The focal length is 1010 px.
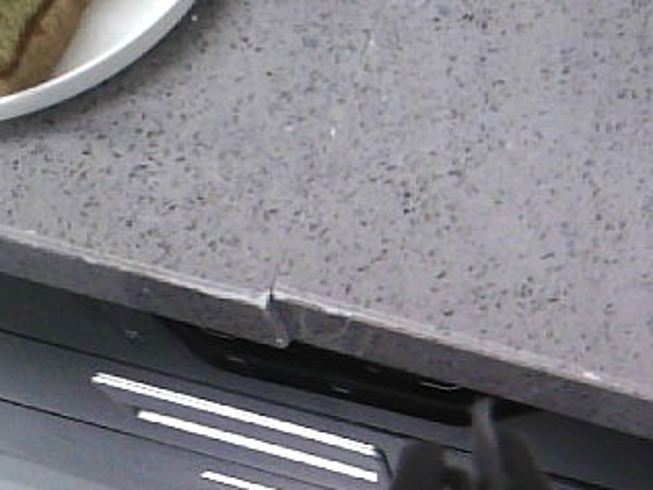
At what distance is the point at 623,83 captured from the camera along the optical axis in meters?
0.316

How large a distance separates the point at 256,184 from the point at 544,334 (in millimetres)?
100

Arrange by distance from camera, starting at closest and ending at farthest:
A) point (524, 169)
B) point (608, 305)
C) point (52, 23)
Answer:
point (608, 305) → point (524, 169) → point (52, 23)

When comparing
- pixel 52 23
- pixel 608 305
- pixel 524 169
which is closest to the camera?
pixel 608 305

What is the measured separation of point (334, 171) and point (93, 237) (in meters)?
0.074

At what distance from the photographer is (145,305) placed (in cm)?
33.0

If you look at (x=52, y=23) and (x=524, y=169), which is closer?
(x=524, y=169)

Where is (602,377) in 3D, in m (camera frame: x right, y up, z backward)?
(0.077, -0.037, -0.277)

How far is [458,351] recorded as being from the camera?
0.948 feet

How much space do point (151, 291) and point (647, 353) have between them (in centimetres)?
14.9

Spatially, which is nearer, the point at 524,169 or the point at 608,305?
the point at 608,305

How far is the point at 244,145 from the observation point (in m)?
0.323

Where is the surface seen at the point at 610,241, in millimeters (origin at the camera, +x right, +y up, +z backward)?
(84, 1, -293)

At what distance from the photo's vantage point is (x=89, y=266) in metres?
0.317

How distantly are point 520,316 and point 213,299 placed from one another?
0.299 feet

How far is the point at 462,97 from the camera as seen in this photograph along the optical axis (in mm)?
321

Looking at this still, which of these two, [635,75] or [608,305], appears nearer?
[608,305]

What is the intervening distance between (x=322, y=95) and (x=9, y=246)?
0.106m

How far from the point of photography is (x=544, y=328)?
28.5cm

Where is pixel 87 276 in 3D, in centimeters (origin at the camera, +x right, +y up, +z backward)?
(-7.2, -1.0, -32.3)

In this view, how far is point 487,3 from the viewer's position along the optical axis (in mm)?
335

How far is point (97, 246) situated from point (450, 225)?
0.105 metres

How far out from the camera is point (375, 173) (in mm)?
313
